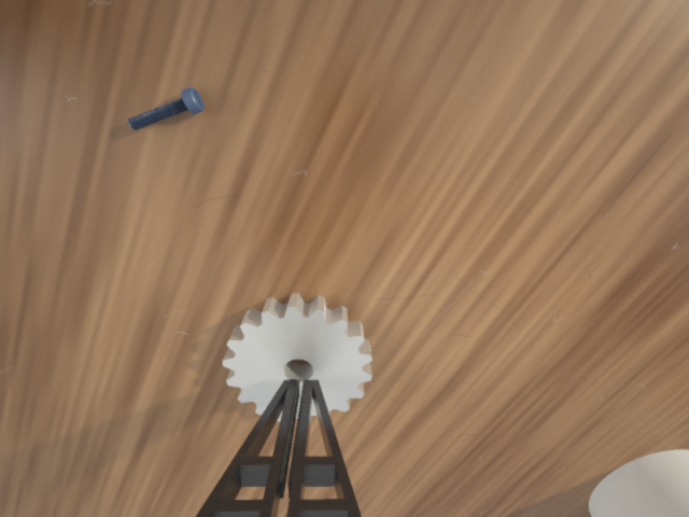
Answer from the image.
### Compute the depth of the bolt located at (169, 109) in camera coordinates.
around 79 mm

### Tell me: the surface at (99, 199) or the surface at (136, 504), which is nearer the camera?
the surface at (99, 199)

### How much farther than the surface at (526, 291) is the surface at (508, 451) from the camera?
around 31 mm

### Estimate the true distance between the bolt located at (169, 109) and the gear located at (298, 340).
around 72 mm

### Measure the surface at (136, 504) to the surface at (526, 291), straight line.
around 188 mm

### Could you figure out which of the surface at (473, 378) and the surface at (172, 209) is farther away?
the surface at (473, 378)

